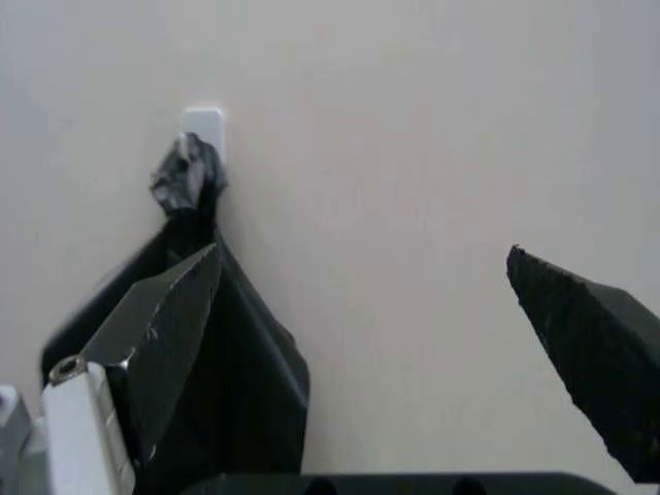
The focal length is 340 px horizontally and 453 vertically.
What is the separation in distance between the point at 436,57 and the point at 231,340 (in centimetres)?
27.0

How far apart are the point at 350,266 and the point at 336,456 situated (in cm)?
14.3

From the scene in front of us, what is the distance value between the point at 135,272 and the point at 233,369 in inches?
5.24

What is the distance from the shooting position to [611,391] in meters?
0.080

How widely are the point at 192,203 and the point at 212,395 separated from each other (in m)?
0.142

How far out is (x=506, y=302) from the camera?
0.296 meters

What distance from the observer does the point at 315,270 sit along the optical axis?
0.331 m

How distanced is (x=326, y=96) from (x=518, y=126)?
0.568 ft

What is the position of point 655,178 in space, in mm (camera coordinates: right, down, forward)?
(268, -44, 268)

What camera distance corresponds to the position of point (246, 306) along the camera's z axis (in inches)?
12.24

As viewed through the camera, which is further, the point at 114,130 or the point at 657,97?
the point at 114,130

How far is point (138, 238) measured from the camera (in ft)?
1.226

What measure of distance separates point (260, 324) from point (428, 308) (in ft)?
0.510

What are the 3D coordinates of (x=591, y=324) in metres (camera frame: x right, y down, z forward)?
(0.068, 0.014, 0.085)

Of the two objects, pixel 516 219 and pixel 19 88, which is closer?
pixel 516 219

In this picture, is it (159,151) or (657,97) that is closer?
(657,97)

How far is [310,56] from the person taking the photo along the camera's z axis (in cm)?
32.6

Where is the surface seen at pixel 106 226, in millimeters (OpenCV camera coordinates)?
(-251, -21, 382)

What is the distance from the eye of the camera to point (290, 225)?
13.20 inches

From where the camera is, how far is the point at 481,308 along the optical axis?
0.985ft

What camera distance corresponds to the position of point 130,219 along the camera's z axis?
37.5 centimetres
